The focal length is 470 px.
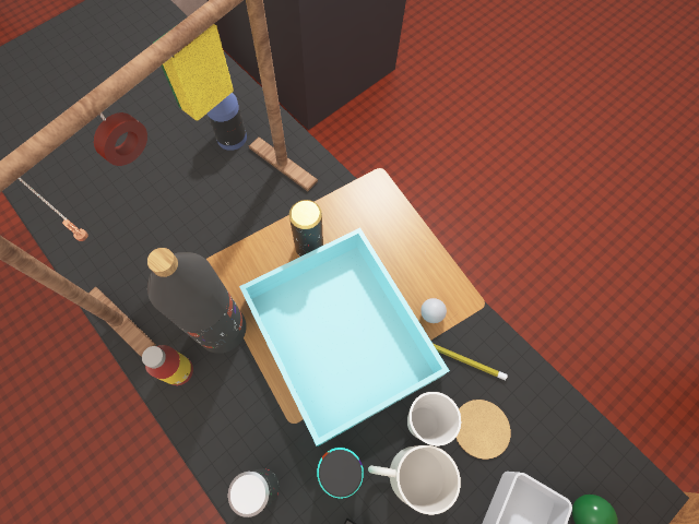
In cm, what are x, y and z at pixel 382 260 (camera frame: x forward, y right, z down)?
(86.4, 6.0, -0.3)

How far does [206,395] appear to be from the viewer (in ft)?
2.496

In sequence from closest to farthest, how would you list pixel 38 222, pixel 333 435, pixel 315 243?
pixel 333 435 < pixel 315 243 < pixel 38 222

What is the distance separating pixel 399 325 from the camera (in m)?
0.815

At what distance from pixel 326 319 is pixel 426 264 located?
0.211 m

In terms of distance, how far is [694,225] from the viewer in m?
1.931

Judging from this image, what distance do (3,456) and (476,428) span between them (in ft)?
5.286

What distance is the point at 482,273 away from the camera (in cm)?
182.3

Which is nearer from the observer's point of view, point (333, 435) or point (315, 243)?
point (333, 435)

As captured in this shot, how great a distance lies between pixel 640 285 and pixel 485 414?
138.5 centimetres

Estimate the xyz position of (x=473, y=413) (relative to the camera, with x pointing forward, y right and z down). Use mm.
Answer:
(763, 198, 243)

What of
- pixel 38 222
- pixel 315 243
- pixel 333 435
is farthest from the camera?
pixel 38 222

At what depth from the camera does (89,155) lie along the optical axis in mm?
932

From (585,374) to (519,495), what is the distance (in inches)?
44.27

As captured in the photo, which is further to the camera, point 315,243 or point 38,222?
point 38,222

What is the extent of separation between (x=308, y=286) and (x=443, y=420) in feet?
1.036

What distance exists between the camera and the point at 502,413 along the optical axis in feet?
2.510

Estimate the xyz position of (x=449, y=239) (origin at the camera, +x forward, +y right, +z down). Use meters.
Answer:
(1.873, 0.393, -0.089)

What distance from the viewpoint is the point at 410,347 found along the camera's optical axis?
2.627ft

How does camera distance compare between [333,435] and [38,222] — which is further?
[38,222]

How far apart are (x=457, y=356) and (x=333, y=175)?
0.417m

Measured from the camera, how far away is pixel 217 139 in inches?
36.44

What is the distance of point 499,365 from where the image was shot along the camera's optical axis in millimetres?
798
